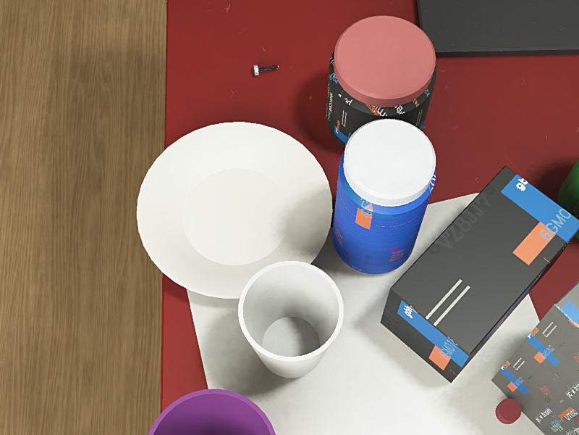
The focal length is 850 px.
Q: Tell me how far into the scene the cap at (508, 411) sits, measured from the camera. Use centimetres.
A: About 61.7 cm from the camera.
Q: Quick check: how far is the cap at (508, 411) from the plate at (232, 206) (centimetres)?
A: It's about 26.6 cm.
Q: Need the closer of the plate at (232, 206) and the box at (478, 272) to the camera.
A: the box
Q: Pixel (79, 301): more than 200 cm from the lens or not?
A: No
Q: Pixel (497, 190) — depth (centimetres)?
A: Approximately 61.9 cm.
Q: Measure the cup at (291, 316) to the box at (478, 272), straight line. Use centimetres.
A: Best guess: 15.0 cm.
